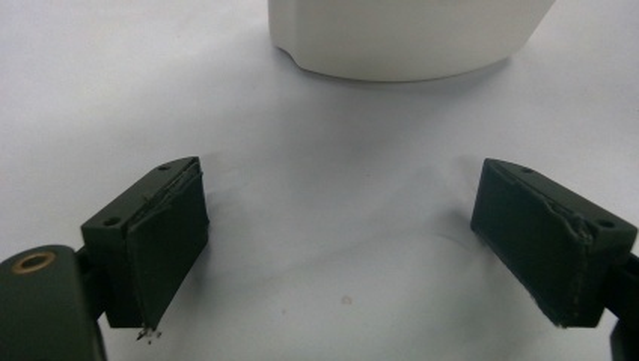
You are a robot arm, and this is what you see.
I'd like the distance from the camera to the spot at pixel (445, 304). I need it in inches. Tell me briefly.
The distance between the lens and the spot at pixel (445, 304) is 3.7 in.
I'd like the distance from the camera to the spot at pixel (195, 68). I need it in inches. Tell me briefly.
The distance between the lens and the spot at pixel (195, 68) is 5.0 in.
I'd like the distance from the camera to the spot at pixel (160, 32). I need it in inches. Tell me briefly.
The distance between the lens and the spot at pixel (160, 32) is 5.3 in.
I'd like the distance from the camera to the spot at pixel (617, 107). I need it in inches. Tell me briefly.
The distance between the lens and the spot at pixel (617, 107) is 4.8 in.
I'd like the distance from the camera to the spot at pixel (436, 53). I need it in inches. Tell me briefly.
The distance between the lens and the spot at pixel (436, 53) is 4.5 in.
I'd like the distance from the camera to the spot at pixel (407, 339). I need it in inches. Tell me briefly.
The distance between the lens and the spot at pixel (407, 339) is 3.5 in.
